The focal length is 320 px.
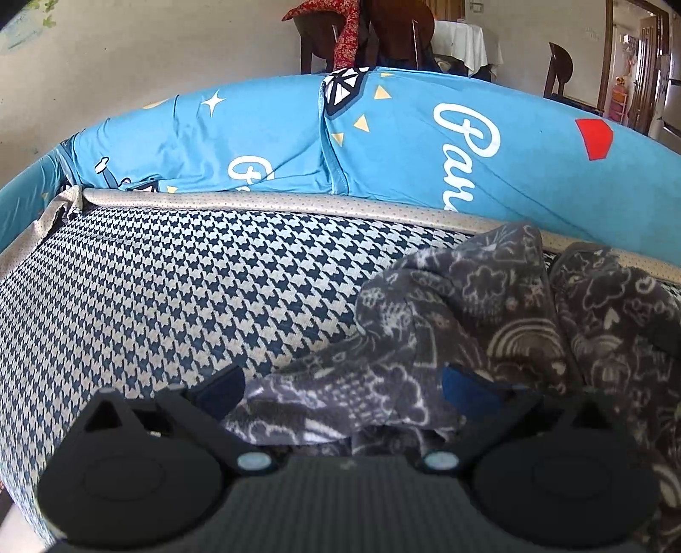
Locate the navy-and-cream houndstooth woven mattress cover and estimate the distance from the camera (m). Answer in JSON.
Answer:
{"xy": [179, 281], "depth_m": 0.331}

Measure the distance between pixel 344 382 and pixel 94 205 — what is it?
2.324ft

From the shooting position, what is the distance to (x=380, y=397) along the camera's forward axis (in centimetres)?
16.8

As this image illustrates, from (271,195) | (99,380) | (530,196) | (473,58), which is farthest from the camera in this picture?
(473,58)

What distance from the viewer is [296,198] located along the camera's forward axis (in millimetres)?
402

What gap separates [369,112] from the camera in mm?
343

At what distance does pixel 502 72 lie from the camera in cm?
237.2

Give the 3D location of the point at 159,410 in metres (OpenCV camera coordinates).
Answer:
(-0.054, 0.034, 0.075)

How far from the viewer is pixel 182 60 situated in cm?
97.5

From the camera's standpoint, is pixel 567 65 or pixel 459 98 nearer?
pixel 459 98

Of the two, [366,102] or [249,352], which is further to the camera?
[366,102]

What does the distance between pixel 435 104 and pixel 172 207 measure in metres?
0.42

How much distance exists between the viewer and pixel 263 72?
1.33m

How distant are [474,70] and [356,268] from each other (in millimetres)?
1715

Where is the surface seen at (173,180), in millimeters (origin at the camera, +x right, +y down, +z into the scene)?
(-294, -190, 452)

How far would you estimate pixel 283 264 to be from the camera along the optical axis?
1.094ft

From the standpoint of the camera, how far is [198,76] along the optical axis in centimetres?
108.0

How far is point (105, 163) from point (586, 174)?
85.1 cm
